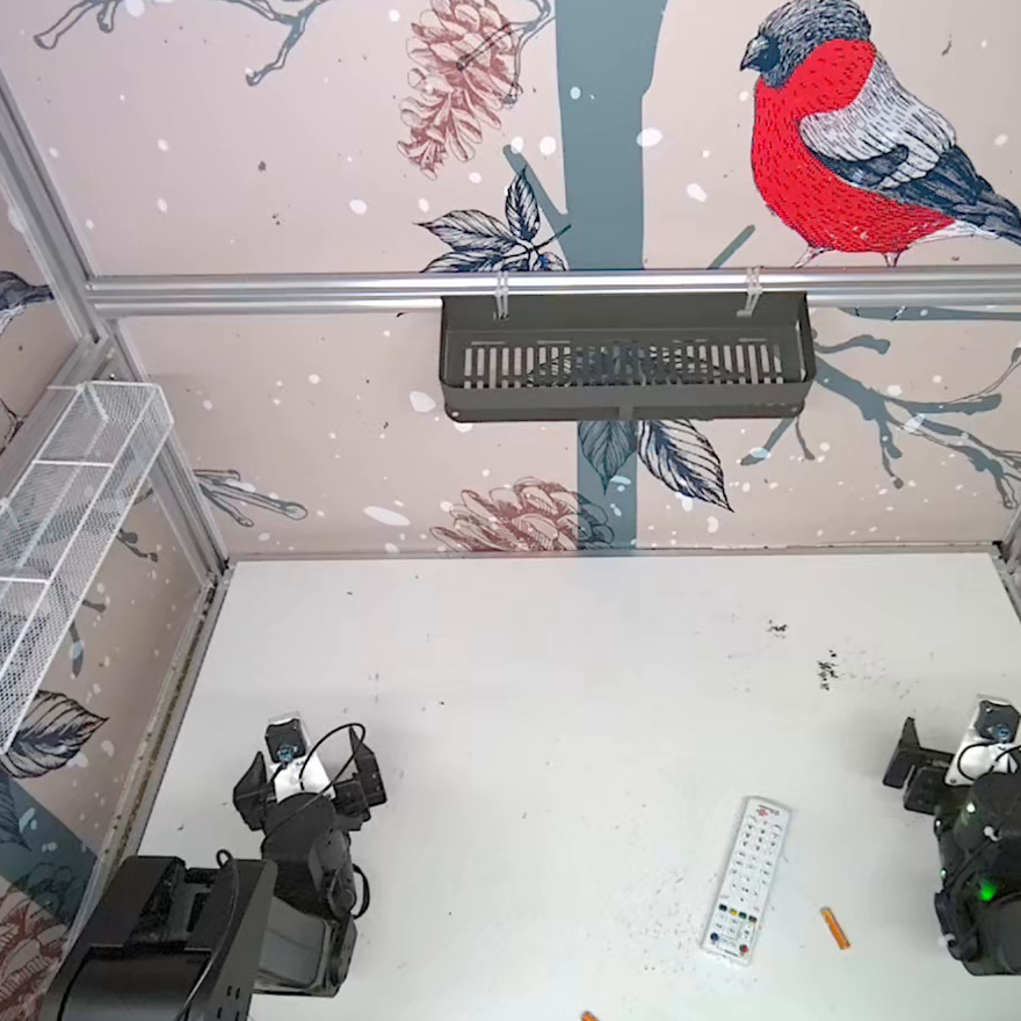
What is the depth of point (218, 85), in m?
0.841
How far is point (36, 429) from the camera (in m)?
0.881
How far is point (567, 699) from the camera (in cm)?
109.0
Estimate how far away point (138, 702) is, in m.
1.140
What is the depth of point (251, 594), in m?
1.233
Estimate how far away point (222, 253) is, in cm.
94.7
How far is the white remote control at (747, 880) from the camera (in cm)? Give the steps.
Real size: about 17.7 cm
Endpoints: (729, 958), (765, 801)
Size in the image = sqrt((765 - 729)^2 + (958 - 801)^2) = 161 px
Focal length: about 840 px
Depth = focal length * real size / size in the image = 840 * 17.7 / 161 = 92.3 cm
